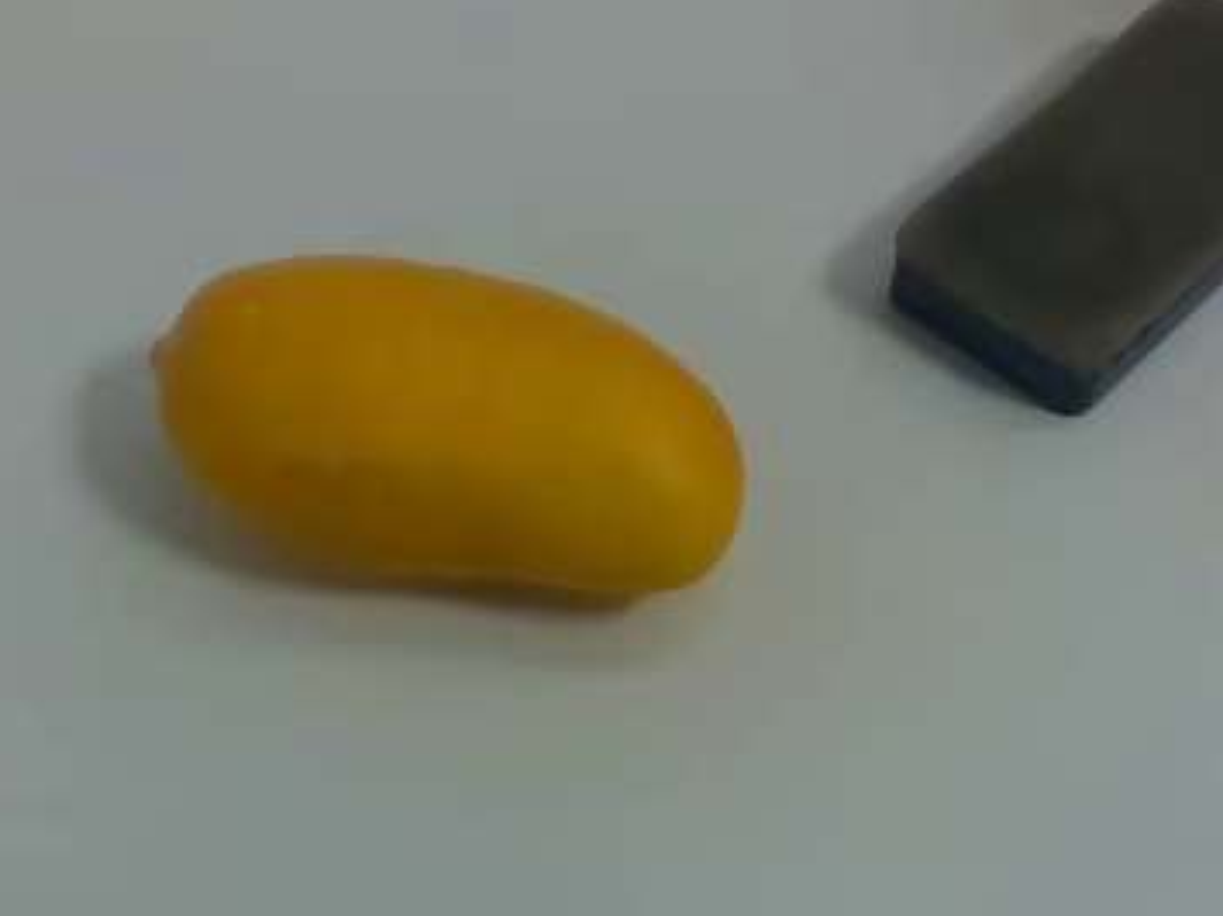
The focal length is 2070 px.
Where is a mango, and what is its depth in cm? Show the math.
Pixel: (449, 428)
Edge pixels: (158, 402), (738, 454)
Span in the image = sqrt((738 - 158)^2 + (454 - 402)^2) = 582 px
Actual span ≈ 8.6 cm
Distance = focal length * actual span / span in the image = 2070 * 8.6 / 582 = 30.6 cm
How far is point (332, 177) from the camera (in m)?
0.38
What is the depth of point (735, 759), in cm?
31.2
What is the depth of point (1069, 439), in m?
0.34
